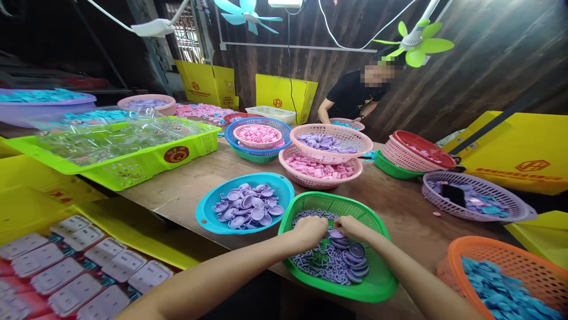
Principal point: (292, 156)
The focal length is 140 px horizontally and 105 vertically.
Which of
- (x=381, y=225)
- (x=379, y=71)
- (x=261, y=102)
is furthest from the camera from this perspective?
(x=261, y=102)

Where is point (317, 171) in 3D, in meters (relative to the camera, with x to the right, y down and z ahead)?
(0.093, 0.073, 0.530)

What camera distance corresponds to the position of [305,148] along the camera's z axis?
53.6 centimetres

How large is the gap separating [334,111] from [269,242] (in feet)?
4.491

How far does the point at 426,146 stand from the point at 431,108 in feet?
4.269

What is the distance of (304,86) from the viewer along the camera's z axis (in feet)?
5.138

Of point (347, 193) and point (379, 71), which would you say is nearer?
point (347, 193)

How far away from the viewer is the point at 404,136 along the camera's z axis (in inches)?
33.57

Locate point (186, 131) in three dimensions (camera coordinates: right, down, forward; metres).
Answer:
(-0.483, -0.150, 0.635)

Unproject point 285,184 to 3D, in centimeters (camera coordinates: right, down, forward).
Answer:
(-2.8, 13.2, 49.5)

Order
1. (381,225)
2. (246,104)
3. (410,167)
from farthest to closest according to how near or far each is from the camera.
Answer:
1. (246,104)
2. (410,167)
3. (381,225)

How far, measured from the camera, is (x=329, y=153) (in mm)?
518

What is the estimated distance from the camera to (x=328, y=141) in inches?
27.48

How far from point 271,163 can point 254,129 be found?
239 mm

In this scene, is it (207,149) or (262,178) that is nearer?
(262,178)

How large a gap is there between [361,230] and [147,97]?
69.05 inches

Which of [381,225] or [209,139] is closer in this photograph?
[381,225]

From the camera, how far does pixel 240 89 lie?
2.527m

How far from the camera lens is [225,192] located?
18.60 inches

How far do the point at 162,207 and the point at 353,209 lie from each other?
0.620 m

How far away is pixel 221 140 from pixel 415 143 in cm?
117.9

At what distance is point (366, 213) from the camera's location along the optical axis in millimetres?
441

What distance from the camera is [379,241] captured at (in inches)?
11.59
